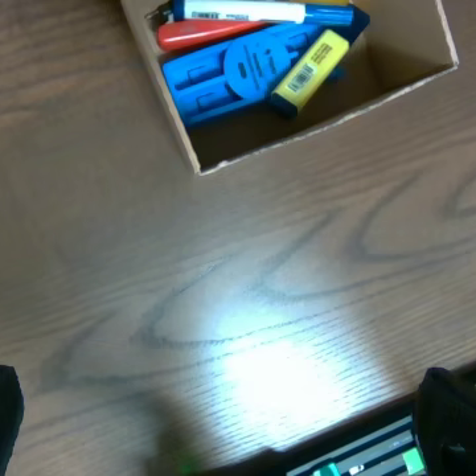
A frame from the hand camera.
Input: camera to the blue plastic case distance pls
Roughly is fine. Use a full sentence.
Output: From the viewpoint of this photo, the blue plastic case is 34 cm away.
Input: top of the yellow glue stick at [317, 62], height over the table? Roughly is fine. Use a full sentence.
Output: Measured up from the table, the highest point of the yellow glue stick at [317, 62] is at 5 cm.
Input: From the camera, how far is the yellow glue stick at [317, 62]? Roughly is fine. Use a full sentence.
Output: Looking through the camera, the yellow glue stick at [317, 62] is about 33 cm away.
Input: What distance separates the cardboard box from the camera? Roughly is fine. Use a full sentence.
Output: The distance between the lens and the cardboard box is 32 cm.
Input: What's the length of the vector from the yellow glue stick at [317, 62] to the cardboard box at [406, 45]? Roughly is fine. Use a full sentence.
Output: A straight line from the yellow glue stick at [317, 62] to the cardboard box at [406, 45] would be 7 cm long.
